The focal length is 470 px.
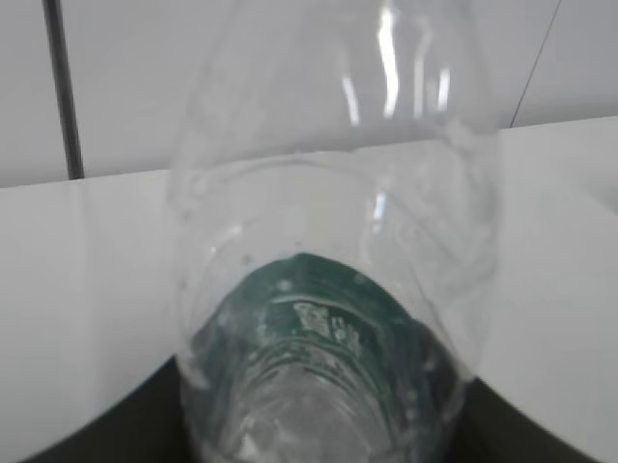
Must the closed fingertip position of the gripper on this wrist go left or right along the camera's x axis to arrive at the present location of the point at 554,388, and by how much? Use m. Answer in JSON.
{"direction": "right", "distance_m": 0.103}

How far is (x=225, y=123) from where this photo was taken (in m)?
0.339

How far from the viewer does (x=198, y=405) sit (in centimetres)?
7.9

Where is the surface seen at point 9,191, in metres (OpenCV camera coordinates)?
(-0.168, -0.014, 0.269)

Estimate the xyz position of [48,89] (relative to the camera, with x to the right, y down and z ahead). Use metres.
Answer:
(-0.150, -0.073, 0.277)

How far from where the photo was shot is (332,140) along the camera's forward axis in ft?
1.286

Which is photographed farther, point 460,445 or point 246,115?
point 246,115

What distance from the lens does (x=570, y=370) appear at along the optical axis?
21.4cm

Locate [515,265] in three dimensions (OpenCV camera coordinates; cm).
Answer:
(11.9, 2.9, 27.6)

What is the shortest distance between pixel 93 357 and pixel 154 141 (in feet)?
0.574

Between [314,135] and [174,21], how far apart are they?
13.8cm

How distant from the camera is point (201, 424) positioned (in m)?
0.074

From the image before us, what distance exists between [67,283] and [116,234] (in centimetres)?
4.0

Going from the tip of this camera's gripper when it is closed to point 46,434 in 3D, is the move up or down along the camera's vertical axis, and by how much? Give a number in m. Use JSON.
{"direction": "down", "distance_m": 0.041}

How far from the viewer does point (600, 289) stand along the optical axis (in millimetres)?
268

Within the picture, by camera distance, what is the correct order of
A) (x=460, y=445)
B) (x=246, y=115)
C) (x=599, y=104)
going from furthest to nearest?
(x=599, y=104), (x=246, y=115), (x=460, y=445)

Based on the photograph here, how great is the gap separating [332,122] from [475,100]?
0.515 feet

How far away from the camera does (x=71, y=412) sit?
166 mm

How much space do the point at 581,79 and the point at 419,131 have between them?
0.732 feet

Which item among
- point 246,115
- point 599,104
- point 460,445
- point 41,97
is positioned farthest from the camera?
point 599,104

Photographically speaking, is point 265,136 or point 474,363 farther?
point 265,136

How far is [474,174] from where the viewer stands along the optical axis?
0.377m

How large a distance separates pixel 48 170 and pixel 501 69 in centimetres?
38.9

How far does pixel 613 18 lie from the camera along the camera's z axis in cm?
48.0

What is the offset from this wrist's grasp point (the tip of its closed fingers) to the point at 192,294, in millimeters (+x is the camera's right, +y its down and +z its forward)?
(-56, 5, 99)

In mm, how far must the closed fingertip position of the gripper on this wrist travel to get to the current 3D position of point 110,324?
118

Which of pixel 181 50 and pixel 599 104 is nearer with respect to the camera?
pixel 181 50
